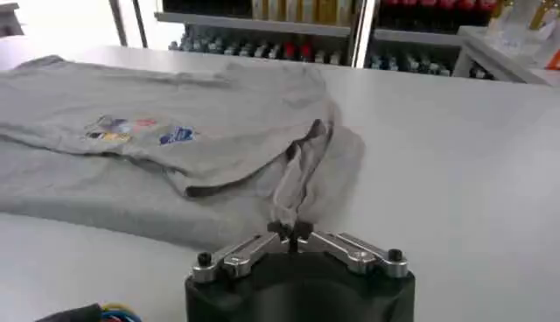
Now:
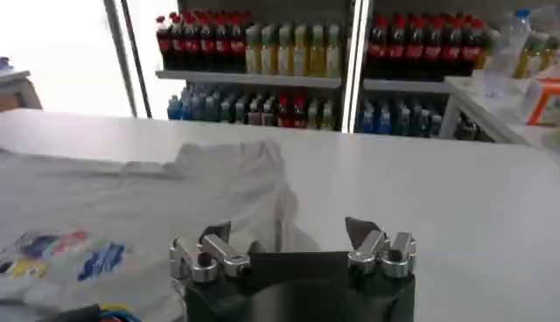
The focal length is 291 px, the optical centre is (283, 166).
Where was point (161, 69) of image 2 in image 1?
[160, 11]
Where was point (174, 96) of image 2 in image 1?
[174, 42]
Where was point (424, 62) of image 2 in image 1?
[439, 11]
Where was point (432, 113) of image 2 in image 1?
[440, 67]
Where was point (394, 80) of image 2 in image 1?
[405, 30]
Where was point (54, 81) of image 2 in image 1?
[40, 25]
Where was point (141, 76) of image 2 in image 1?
[139, 17]
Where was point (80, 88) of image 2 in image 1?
[68, 34]
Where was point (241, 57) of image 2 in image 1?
[247, 0]
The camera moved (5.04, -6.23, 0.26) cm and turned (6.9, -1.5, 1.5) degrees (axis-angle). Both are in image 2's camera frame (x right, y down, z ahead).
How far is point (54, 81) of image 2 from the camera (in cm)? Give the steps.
In image 1: (40, 25)
Lens distortion: small
With the camera's turn undone = (40, 25) rotated by (-6.9, 1.5, -1.5) degrees = (61, 74)
Parallax in x = 61 - 54 = 7 px, too small to triangulate
Depth: about 233.5 cm
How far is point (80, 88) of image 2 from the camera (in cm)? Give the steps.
In image 1: (68, 34)
Lens distortion: small
With the camera's turn undone = (68, 34) rotated by (-6.9, 1.5, -1.5) degrees = (86, 81)
Parallax in y = 81 - 88 = -7 px, too small to triangulate
Depth: about 232.6 cm
